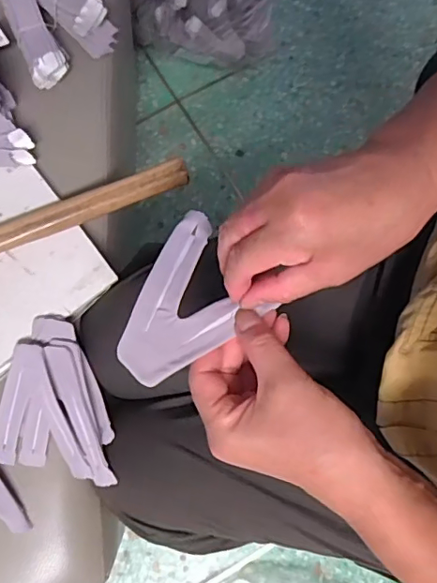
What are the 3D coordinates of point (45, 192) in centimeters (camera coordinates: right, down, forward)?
(-17.1, -9.7, 49.7)

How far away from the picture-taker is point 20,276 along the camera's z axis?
0.48 metres

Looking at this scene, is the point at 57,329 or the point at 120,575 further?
the point at 120,575

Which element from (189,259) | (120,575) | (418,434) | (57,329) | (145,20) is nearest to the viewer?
(189,259)

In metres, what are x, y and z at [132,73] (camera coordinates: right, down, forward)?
(-0.164, -0.408, 0.969)

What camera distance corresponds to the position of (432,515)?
278 millimetres

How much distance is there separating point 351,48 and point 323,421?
97.5 cm

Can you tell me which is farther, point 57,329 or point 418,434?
point 57,329

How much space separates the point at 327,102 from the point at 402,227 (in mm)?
822

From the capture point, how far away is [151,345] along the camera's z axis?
0.992 ft

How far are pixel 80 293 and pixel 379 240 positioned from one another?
300mm

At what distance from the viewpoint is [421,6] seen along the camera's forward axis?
109.7cm

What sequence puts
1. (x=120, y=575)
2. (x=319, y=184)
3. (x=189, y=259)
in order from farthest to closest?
(x=120, y=575), (x=189, y=259), (x=319, y=184)

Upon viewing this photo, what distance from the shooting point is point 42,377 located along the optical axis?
17.67 inches

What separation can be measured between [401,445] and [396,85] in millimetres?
856

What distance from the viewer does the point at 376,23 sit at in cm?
108.1

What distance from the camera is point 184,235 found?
0.35m

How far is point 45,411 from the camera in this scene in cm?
44.8

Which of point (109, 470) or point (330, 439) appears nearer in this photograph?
point (330, 439)

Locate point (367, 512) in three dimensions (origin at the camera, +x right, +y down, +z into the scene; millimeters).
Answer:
(74, 112, 273)

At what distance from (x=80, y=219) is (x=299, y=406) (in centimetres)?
30.0

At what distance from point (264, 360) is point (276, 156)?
76.2 centimetres

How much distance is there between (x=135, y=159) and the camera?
94.1cm
